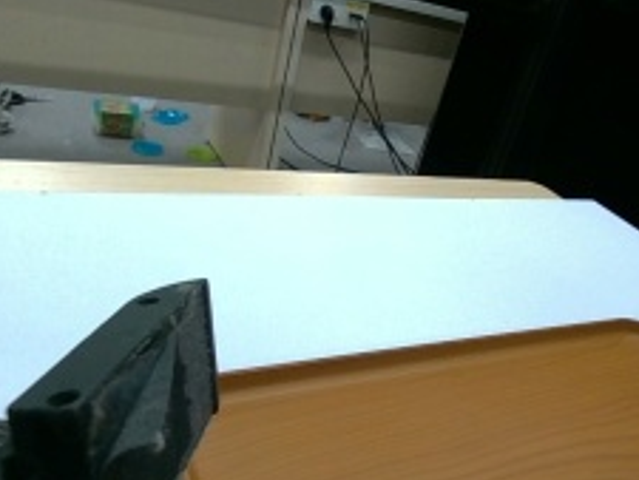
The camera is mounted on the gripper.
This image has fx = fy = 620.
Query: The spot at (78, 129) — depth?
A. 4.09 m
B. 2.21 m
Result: B
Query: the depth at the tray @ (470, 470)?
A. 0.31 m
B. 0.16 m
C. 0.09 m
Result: A
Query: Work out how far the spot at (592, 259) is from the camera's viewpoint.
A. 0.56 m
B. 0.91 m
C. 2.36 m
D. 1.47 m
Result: A
